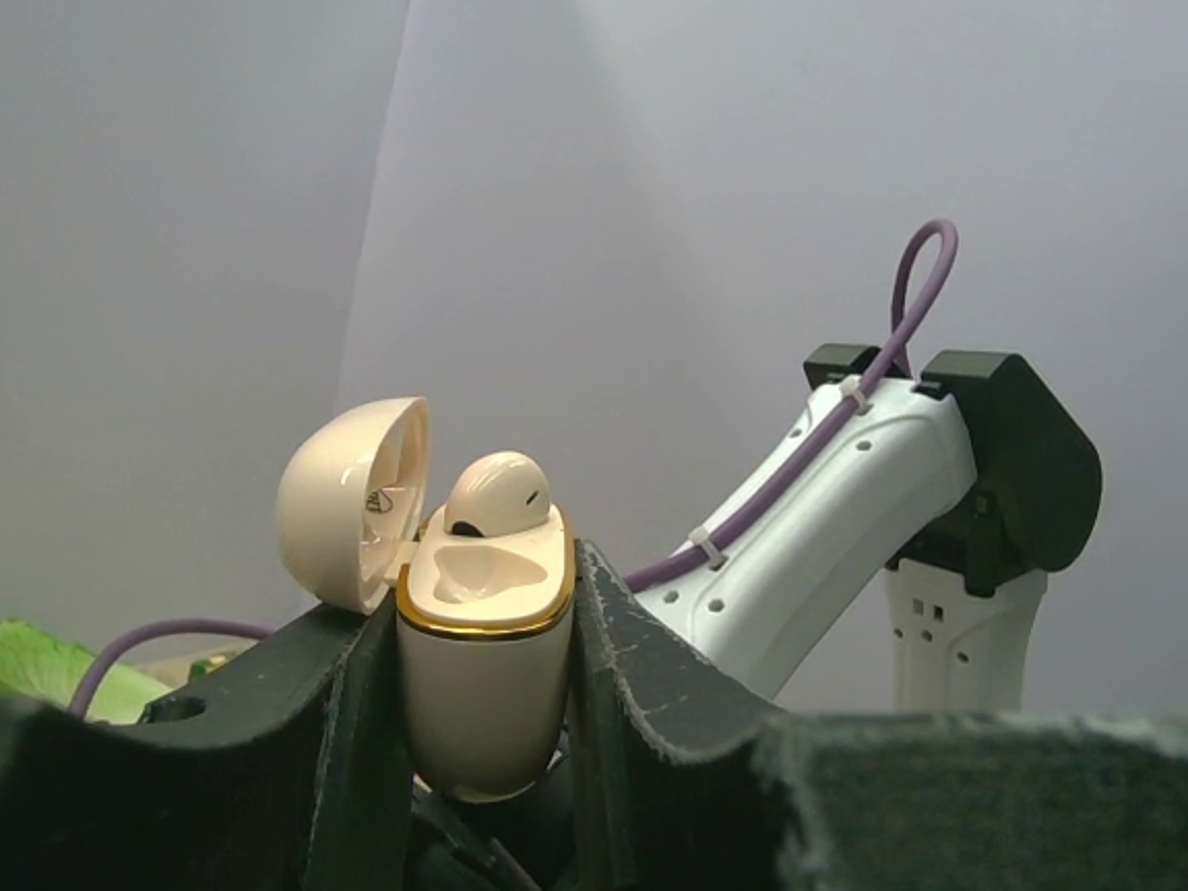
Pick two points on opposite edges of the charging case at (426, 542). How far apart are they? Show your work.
Physical size ≈ 5.5 cm
Endpoints: (343, 413), (555, 744)
Apparent size = √((555 − 343)² + (744 − 413)²) = 393 px
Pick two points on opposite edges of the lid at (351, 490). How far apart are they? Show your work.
Physical size ≈ 2.9 cm
Endpoints: (329, 602), (369, 403)
Apparent size = √((369 − 329)² + (602 − 403)²) = 203 px
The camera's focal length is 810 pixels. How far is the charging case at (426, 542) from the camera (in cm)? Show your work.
Distance = focal length × physical size ÷ apparent size = 810 × 5.5 ÷ 393 = 11.3 cm
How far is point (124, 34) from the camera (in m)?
0.723
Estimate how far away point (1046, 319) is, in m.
0.696
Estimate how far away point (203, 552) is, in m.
0.916
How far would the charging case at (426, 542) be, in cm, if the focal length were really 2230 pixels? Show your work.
Distance = focal length × physical size ÷ apparent size = 2230 × 5.5 ÷ 393 = 31.2 cm
